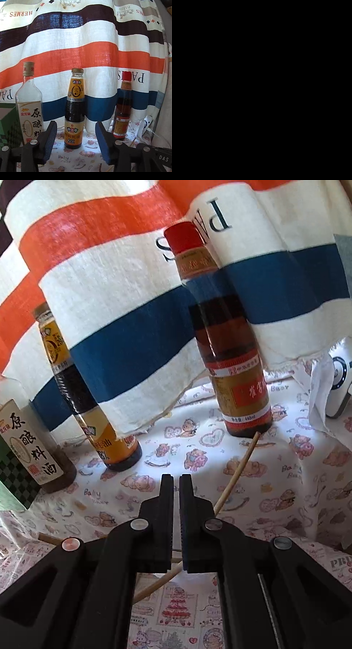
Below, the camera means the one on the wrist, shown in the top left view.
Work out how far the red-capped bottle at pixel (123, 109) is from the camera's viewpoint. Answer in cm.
31.9 cm
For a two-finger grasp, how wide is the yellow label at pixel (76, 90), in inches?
1.6 in
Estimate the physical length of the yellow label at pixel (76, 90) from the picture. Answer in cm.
6.0 cm
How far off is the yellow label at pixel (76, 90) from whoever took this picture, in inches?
10.2 in
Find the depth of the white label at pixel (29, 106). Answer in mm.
217 mm
